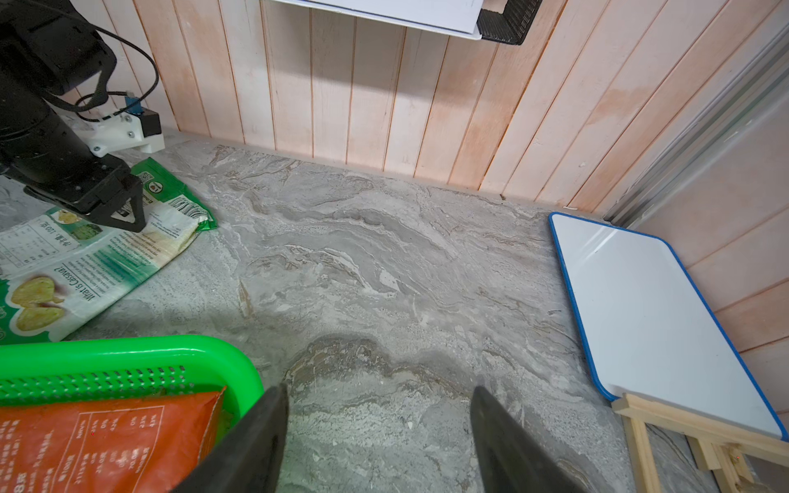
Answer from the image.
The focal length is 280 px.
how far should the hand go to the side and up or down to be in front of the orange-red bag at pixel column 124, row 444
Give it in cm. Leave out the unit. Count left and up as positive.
(17.4, -11.1)

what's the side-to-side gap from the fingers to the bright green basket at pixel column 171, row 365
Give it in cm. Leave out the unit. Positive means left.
16.0

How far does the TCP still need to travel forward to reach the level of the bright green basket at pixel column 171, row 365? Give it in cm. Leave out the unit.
8.6

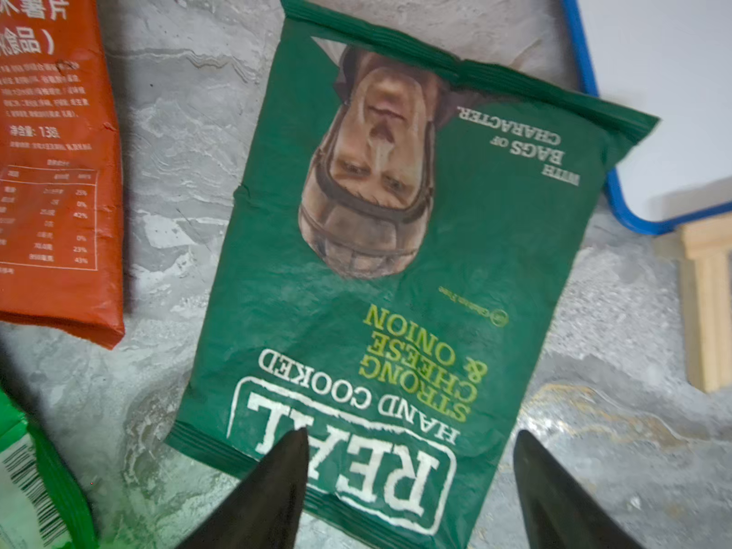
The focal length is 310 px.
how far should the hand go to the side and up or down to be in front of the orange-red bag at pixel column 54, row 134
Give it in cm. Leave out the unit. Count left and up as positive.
(21.6, 7.4)

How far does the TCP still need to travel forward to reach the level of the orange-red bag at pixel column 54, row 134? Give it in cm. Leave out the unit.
13.4

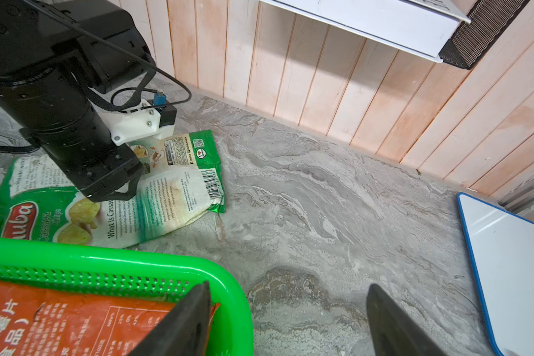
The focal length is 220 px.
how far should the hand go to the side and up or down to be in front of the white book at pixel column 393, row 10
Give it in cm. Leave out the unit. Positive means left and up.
(-12.0, 12.7)

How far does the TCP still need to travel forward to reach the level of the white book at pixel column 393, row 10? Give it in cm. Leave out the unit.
24.3

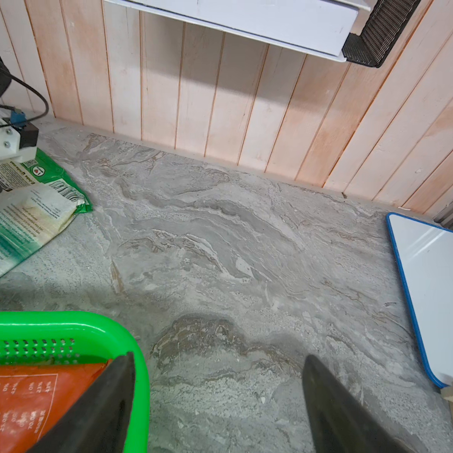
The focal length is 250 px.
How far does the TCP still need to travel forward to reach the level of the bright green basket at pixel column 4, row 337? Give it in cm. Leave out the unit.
8.5

